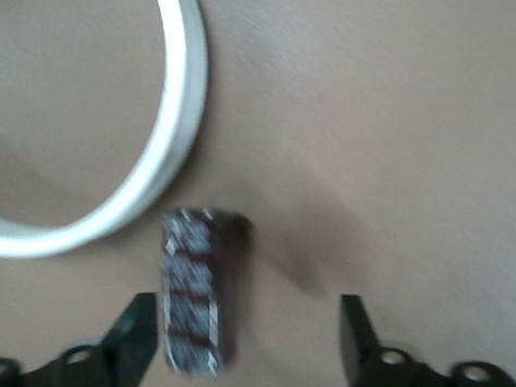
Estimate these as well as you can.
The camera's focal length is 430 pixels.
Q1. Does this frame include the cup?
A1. no

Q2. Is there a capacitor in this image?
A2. yes

